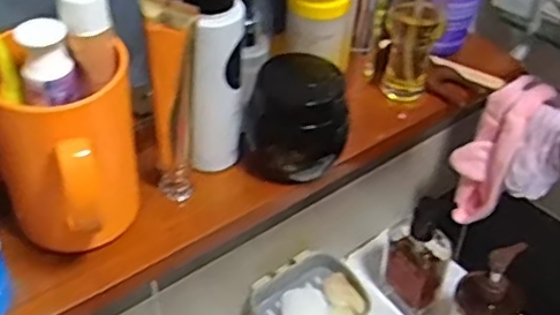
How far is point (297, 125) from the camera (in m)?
0.43
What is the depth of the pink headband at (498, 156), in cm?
76.8
